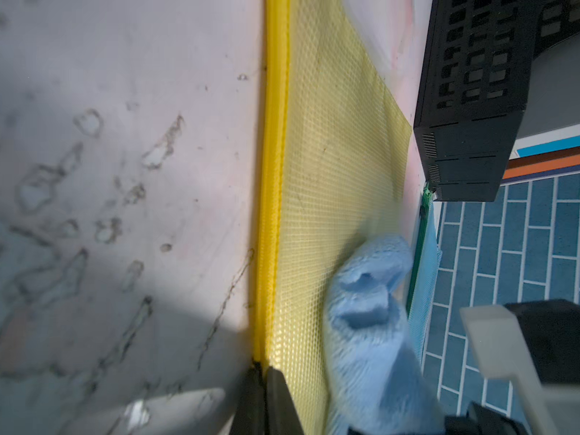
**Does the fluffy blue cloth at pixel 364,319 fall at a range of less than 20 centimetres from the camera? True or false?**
true

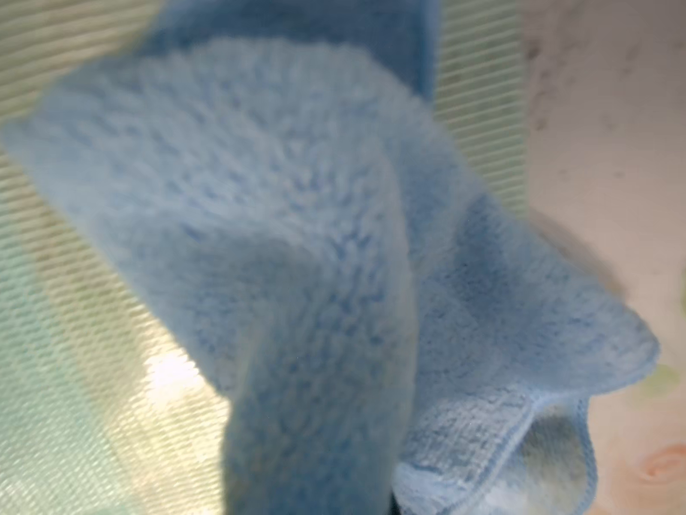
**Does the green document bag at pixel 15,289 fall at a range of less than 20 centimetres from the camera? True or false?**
true

